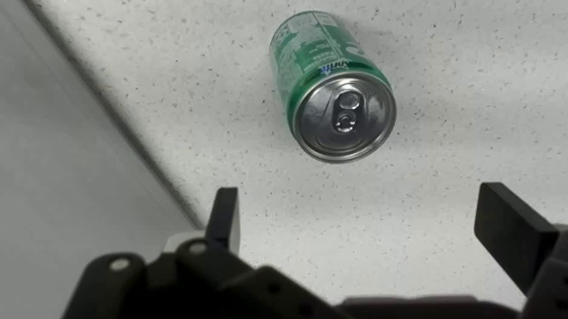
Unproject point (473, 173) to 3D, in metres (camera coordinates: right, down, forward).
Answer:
(0.169, 0.013, 0.398)

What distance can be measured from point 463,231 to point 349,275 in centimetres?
11.9

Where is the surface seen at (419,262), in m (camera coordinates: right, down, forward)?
(0.137, 0.105, 0.453)

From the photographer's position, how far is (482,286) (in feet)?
1.604

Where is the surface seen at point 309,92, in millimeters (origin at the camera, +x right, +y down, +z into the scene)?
(12, -32, 213)

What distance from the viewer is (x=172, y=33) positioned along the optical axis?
29.0 cm

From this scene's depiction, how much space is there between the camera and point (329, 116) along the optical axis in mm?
224

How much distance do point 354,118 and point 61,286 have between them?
0.322 m

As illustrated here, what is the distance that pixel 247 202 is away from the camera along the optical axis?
0.378 m

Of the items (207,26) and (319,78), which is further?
(207,26)

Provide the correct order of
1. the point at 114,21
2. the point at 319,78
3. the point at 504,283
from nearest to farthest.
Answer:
the point at 319,78
the point at 114,21
the point at 504,283

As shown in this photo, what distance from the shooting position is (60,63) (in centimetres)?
27.7

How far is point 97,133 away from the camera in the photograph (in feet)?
1.050

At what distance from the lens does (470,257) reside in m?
0.459

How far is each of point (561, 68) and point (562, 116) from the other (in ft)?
0.154

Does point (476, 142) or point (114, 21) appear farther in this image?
point (476, 142)

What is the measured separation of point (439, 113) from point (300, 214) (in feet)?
0.475

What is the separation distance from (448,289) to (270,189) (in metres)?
0.248

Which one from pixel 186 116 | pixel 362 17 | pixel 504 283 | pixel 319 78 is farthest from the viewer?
pixel 504 283

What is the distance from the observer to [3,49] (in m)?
0.277

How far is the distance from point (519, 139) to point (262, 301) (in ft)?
1.197

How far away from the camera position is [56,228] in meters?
0.361

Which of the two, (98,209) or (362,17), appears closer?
(362,17)
